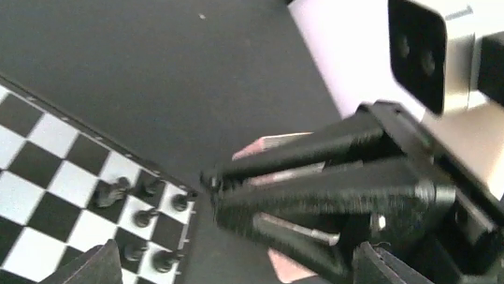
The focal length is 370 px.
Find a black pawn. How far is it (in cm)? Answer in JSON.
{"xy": [143, 216], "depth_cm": 32.3}
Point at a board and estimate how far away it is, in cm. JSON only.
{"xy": [22, 169], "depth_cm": 27.9}
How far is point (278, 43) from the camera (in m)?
0.711
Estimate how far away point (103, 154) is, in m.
0.332
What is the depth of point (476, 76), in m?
0.124
